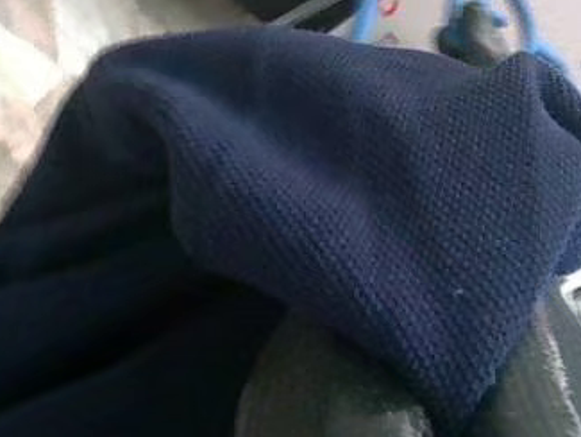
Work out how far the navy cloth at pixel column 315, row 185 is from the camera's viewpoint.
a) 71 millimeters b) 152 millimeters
a) 71 millimeters
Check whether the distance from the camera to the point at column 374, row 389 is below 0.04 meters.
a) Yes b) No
b) No
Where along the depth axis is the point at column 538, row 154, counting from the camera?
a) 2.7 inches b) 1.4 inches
a) 2.7 inches
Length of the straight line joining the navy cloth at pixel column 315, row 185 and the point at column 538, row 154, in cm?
2.2 centimeters
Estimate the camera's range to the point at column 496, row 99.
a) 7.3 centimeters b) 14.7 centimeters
a) 7.3 centimeters
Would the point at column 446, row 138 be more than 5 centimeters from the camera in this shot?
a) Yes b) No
a) Yes
